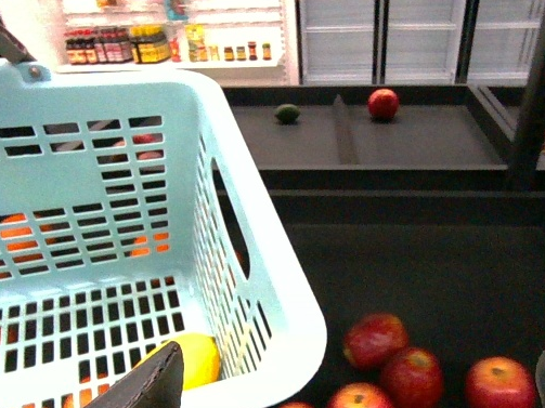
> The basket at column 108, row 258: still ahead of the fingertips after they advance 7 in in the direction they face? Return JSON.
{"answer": true}
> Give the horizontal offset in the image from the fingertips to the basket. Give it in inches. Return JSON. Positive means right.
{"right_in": -8.5}
